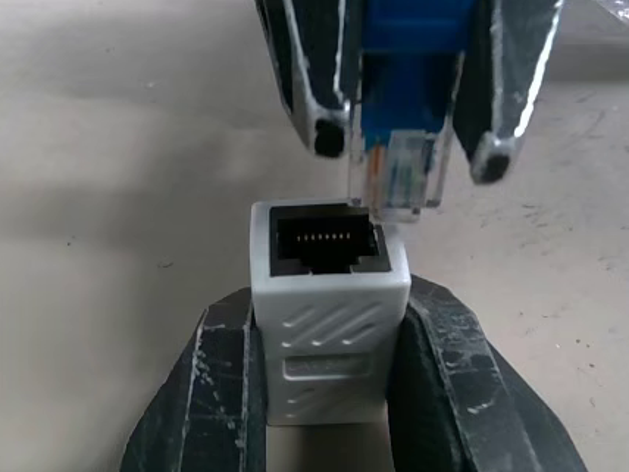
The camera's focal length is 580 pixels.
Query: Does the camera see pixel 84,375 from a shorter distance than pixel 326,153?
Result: no
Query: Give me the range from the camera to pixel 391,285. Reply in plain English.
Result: Around 7.6 cm.
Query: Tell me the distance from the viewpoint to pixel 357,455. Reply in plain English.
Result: 9.1 cm, roughly.
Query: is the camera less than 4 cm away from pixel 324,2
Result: no
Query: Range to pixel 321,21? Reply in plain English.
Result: It's about 6.5 cm away.
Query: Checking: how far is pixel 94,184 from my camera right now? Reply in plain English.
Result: Pixel 94,184 sits about 12.8 cm away.
